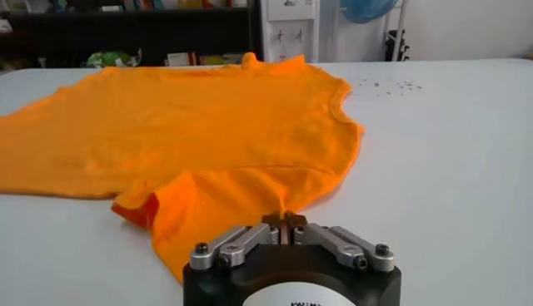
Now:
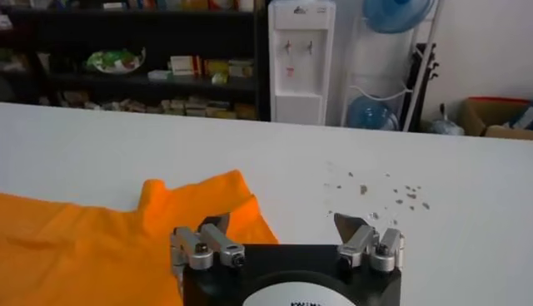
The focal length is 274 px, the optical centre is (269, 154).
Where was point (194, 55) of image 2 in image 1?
[190, 52]
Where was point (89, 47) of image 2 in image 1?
[88, 50]
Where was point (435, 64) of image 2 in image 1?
[406, 47]
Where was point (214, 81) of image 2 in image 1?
hidden
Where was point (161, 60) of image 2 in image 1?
[158, 58]
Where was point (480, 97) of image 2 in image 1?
hidden
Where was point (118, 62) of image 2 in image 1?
[118, 60]
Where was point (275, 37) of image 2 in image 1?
[268, 28]
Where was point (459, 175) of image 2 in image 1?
[437, 76]
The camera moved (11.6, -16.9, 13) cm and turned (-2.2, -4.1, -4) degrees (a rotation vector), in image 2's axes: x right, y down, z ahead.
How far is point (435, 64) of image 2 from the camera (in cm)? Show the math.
In image 1: (406, 47)
Lens distortion: small
Corrected for the turn = (406, 47) rotated by (2.2, 4.1, 4) degrees = (442, 41)
Shift in y = 41 - 64 = -23 px
Pixels from centre = 41 - 154 = -113 px
Depth = (focal length * move down - pixels from centre * move ahead) / shift = (274 * (-16.9) - (-113) * 13) / (-23) = (-4630.6 - (-1469)) / (-23) = -3161.6 / (-23) = 137.5 cm
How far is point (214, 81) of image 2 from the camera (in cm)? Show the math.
In image 1: hidden, so can't triangulate
Depth by eye ≈ 156.7 cm
